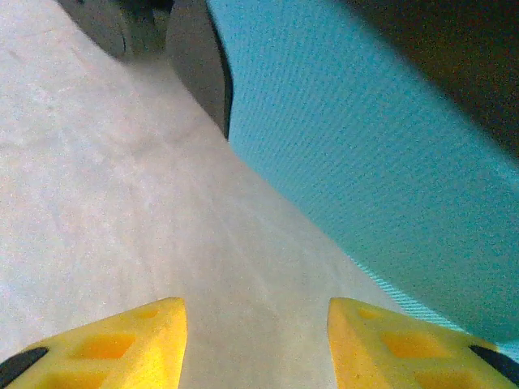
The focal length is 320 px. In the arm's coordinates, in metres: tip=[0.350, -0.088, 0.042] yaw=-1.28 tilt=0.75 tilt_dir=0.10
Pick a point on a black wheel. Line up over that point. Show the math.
Black wheel: at (119, 26)
Spot straight below the gripper: (246, 310)
Error right in the image: about -0.046 m
Error up in the image: about 0.090 m
Image right, in the arm's axes = (cos(yaw), sin(yaw)) = (cos(-1.28), sin(-1.28)) = (0.287, -0.958)
Image up, in the arm's axes = (-sin(yaw), cos(yaw)) = (0.958, 0.287)
Move = error right * image right + error up * image up = -0.046 * (0.287, -0.958) + 0.090 * (0.958, 0.287) = (0.073, 0.070) m
Target = tip + move = (0.350, -0.088) + (0.073, 0.070) = (0.423, -0.018) m
Distance to move = sqrt(0.073^2 + 0.070^2) = 0.101 m
Lined up before the move (within 0.02 m)? 0.101 >= 0.02, so no
